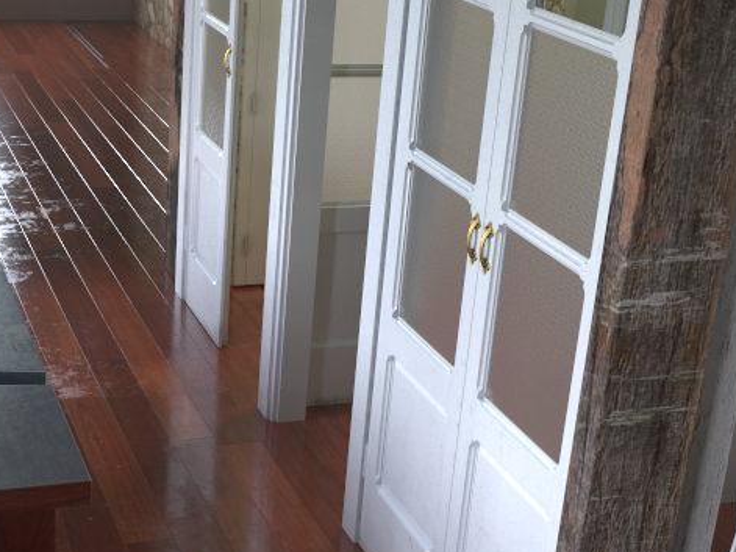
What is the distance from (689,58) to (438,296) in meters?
1.46

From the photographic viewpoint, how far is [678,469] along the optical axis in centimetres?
227

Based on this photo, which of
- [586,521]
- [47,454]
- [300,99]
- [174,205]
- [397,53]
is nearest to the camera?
[586,521]

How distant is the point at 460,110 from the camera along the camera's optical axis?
322cm

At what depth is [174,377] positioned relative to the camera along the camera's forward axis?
4.90 meters

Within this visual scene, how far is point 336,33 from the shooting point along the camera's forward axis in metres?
4.35

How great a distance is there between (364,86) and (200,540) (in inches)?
60.5

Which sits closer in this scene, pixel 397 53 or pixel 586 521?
pixel 586 521

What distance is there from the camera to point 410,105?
344 centimetres

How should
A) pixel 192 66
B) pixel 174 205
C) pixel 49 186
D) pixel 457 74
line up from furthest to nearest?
pixel 49 186 > pixel 174 205 > pixel 192 66 > pixel 457 74

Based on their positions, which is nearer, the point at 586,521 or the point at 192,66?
the point at 586,521

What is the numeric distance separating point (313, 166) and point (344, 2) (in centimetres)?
51

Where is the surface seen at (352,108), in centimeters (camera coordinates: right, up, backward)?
(-5, 53, -446)

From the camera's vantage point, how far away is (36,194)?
268 inches

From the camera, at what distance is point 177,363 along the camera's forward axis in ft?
16.4

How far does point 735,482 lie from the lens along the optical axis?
14.3ft

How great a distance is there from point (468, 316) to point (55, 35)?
8.21 m

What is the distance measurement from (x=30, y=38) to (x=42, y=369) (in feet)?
25.4

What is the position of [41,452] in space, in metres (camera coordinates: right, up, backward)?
(-0.69, -0.37, -2.89)

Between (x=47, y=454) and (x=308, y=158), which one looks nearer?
(x=47, y=454)

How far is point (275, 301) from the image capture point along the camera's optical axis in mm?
4497

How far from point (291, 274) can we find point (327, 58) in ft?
2.30

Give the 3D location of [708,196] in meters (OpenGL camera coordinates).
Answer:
(0.50, 0.12, -2.10)
